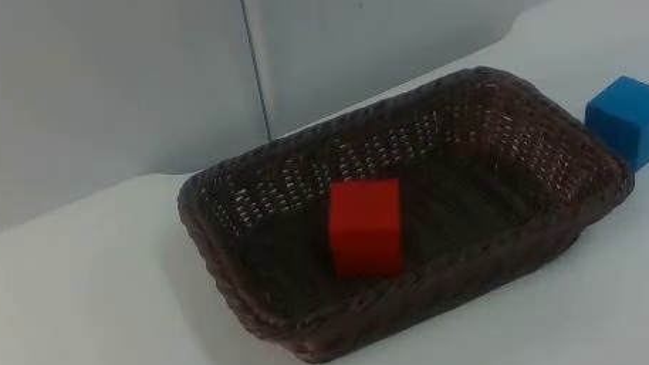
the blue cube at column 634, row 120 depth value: 67.3 cm
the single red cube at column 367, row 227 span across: 5.0 cm
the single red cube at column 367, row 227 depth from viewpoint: 59.8 cm
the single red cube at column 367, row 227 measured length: 7.0 cm
